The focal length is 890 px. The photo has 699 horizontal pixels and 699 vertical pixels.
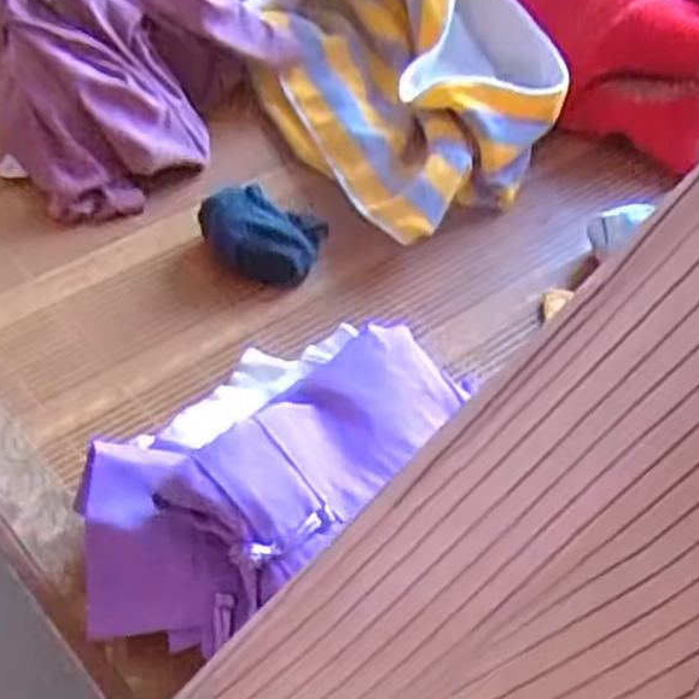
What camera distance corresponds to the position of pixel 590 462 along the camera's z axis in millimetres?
341

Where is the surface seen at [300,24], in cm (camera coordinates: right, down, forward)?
(-4.2, -29.3, 88.0)

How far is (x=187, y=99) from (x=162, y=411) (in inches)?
11.63

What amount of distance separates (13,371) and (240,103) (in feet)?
1.038

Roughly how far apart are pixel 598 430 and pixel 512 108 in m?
0.436

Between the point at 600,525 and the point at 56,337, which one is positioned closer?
the point at 600,525

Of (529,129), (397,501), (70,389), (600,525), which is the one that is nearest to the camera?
(600,525)

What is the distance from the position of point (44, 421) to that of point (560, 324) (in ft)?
1.284

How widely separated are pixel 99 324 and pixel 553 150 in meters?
0.410

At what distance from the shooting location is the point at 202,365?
0.646 m

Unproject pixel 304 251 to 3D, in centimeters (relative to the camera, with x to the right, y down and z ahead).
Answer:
(-3.2, -6.9, 69.1)

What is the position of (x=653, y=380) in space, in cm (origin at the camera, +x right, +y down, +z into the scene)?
(11.4, 1.3, 32.5)

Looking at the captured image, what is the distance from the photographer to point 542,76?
0.879 meters

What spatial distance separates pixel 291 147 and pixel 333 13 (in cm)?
17.3

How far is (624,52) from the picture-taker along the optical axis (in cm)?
77.4

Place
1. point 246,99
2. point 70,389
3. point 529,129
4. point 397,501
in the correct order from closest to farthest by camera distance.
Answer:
point 397,501, point 70,389, point 529,129, point 246,99

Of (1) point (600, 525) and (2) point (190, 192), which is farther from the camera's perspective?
(2) point (190, 192)

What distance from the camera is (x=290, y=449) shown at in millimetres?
493

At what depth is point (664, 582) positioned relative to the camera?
1.086 feet

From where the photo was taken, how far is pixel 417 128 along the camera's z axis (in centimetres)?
76.0

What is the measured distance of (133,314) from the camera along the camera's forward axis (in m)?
0.681

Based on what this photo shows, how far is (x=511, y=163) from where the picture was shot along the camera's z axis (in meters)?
0.738

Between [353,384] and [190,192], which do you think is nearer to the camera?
[353,384]
